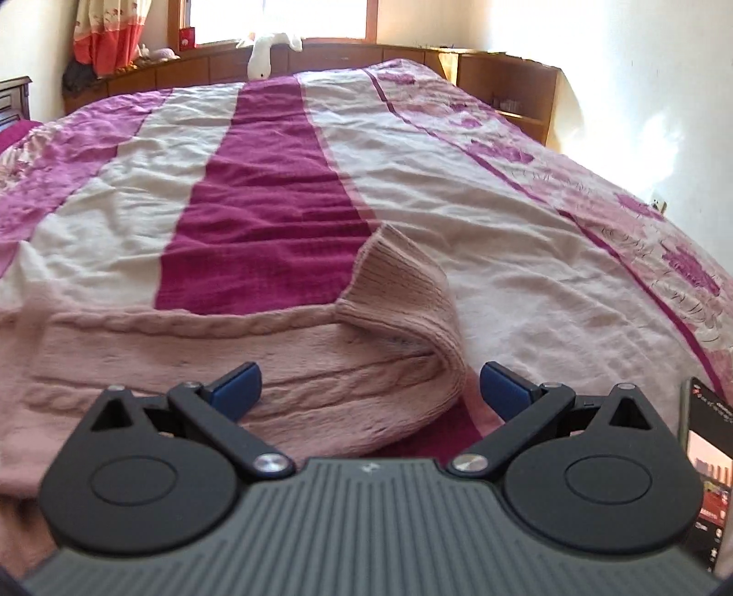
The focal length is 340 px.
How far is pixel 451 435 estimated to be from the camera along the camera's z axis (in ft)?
0.458

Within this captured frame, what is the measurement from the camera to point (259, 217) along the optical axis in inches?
11.80

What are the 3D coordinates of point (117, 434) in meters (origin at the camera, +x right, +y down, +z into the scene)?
(-0.055, 0.032, 0.053)

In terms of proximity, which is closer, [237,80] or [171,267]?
[171,267]

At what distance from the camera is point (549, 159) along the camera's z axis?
500 millimetres

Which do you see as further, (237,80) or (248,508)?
(237,80)

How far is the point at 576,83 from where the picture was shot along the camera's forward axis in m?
1.346

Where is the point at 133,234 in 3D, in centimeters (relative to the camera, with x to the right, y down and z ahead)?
(-23.8, -5.0, 28.1)

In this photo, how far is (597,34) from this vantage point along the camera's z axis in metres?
1.079

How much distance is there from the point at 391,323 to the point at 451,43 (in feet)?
10.044

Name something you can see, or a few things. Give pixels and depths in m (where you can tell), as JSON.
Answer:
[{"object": "low wooden ledge", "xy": [330, 52], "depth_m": 1.935}, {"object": "orange patterned curtain", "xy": [107, 36]}, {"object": "window", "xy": [274, 18]}, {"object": "white plush toy", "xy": [263, 55], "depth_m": 1.777}, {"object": "bright white wall", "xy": [642, 92]}, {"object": "wide bed", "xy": [481, 193], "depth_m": 0.329}]

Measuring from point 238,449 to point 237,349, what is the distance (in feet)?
0.400

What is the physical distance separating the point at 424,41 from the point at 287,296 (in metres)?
2.966

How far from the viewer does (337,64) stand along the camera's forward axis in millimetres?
1992

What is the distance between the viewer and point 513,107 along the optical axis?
1767mm

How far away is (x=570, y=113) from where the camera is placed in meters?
1.456

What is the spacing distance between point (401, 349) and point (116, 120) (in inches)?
43.77

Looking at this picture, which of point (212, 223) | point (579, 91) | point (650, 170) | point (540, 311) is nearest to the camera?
point (540, 311)
